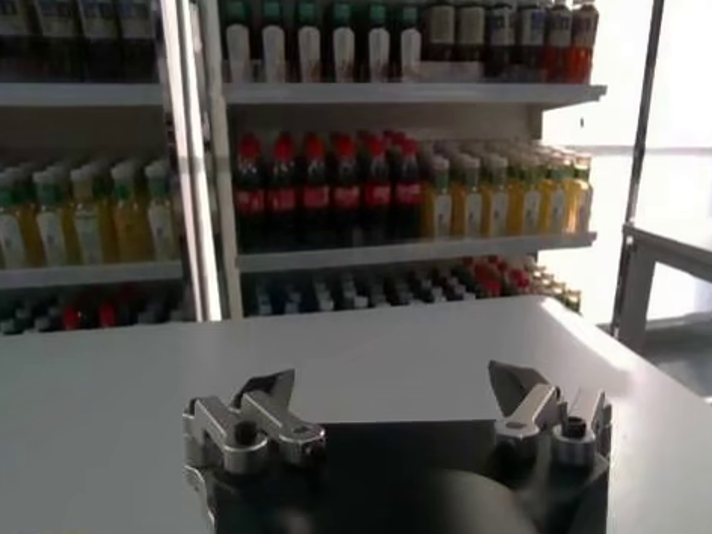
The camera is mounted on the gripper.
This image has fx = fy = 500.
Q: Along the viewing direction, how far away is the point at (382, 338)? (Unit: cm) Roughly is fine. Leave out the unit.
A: 54
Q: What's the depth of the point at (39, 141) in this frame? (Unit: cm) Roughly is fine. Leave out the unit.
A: 131
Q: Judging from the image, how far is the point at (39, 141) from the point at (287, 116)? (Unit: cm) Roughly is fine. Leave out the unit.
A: 64
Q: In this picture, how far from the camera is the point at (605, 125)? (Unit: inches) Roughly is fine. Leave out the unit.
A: 68
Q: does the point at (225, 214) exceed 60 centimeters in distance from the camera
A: Yes
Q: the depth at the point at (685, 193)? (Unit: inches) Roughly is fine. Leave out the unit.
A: 77
